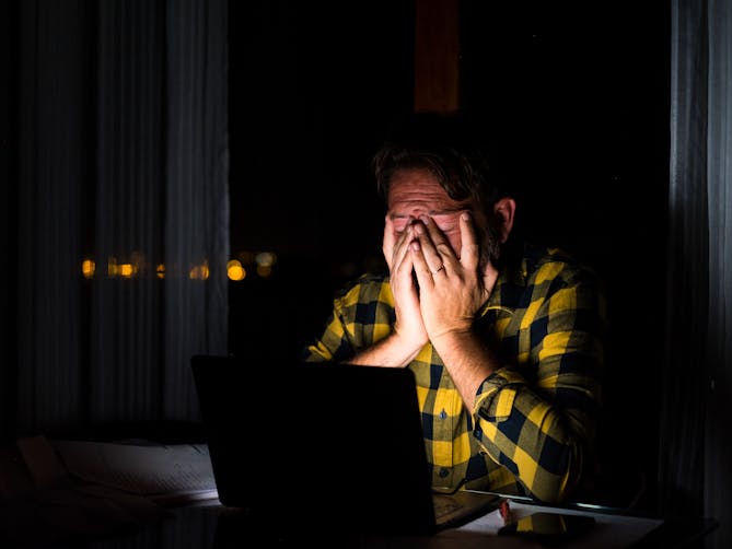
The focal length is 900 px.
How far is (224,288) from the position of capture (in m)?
2.59

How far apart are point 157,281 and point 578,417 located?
1.40 m

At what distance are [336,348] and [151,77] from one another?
989 millimetres

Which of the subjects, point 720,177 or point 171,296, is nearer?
point 720,177

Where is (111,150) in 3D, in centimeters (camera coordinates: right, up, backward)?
(-67, 33, -236)

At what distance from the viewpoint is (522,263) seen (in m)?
1.82

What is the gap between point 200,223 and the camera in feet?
8.35

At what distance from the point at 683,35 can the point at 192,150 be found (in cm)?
134

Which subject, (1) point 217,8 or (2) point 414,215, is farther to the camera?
(1) point 217,8

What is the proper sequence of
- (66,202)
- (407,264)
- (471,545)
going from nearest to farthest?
1. (471,545)
2. (407,264)
3. (66,202)

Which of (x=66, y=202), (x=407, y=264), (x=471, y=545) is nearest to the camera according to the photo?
(x=471, y=545)

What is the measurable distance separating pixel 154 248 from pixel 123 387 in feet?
1.29

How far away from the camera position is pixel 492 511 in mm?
1218

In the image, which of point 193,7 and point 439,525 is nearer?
point 439,525

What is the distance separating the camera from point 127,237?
7.96 feet

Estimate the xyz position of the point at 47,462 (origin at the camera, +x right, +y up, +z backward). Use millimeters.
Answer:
(-512, -302, -1437)

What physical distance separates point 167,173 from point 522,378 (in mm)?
1392

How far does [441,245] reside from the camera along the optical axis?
1.78 meters

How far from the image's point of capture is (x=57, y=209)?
7.33ft

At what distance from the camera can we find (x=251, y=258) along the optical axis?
2.64 m

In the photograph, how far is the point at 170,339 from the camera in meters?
2.53

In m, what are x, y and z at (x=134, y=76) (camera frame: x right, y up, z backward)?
(-0.63, 0.54, -2.42)

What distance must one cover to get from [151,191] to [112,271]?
251 mm
